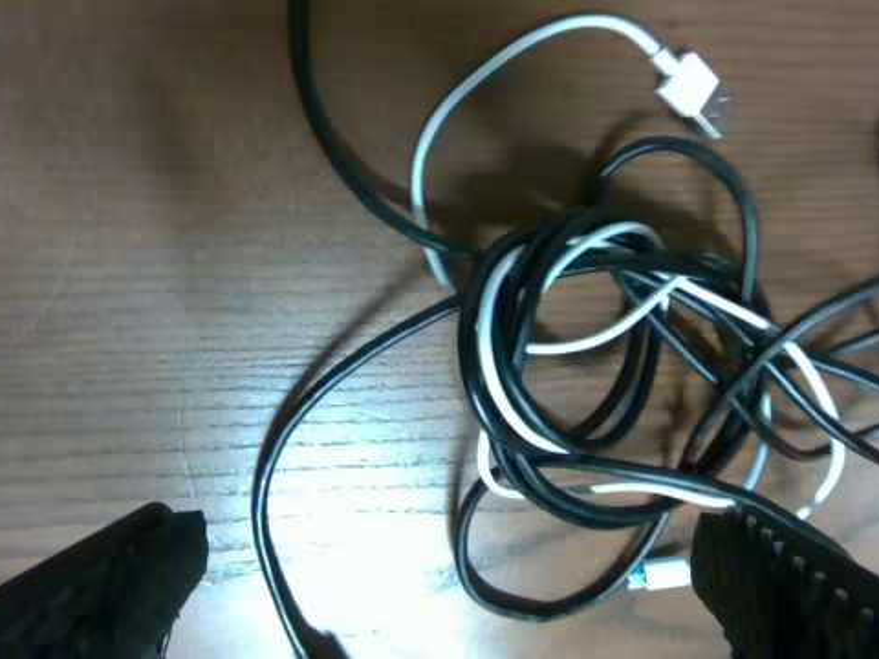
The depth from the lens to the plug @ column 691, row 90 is 18.1 cm.
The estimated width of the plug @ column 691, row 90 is 1.5 cm.
